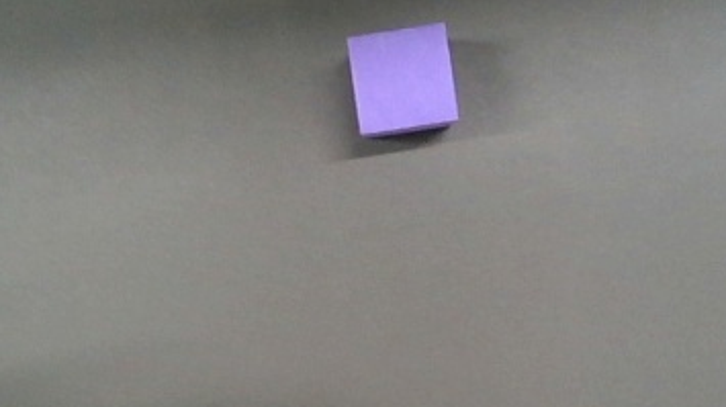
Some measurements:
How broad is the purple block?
It measures about 5.8 centimetres.
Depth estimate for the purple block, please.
It's 48.2 centimetres away.
